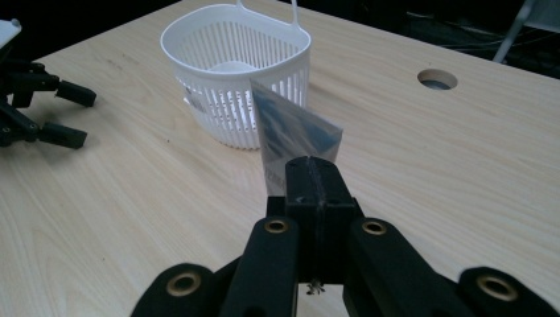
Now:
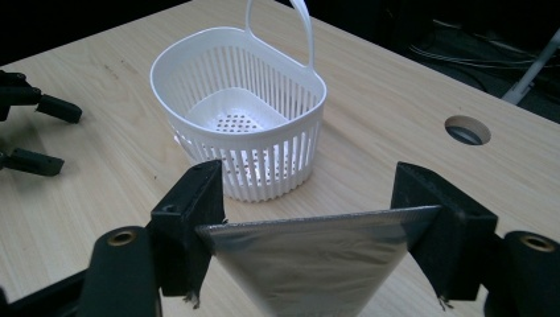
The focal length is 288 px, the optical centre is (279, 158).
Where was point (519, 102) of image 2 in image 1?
hidden
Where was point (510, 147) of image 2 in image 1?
[474, 88]
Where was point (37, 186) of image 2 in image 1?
[64, 158]
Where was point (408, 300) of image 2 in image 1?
[397, 206]
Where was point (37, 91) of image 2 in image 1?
[56, 78]
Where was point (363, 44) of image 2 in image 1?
[341, 22]
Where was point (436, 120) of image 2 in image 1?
[410, 74]
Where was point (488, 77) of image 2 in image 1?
hidden
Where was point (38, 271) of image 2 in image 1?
[77, 220]
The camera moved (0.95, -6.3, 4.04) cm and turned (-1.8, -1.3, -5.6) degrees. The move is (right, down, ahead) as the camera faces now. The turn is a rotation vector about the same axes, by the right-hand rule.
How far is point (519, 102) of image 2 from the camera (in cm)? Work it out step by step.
Match in image 1: hidden, so can't triangulate
Depth ~ 138.7 cm
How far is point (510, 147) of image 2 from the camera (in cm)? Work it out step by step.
Match in image 1: (474, 88)
Lens distortion: small
With the camera's turn undone = (474, 88) rotated by (1.8, 1.3, 5.6) degrees = (492, 97)
Disparity in y = 97 - 147 = -50 px
Pixels from centre = 97 - 158 = -61 px
Depth = (focal length * move down - pixels from centre * move ahead) / disparity = (288 * (-6.3) - (-61) * 4.04) / (-50) = (-1814.4 - (-246.44)) / (-50) = -1567.96 / (-50) = 31.4 cm
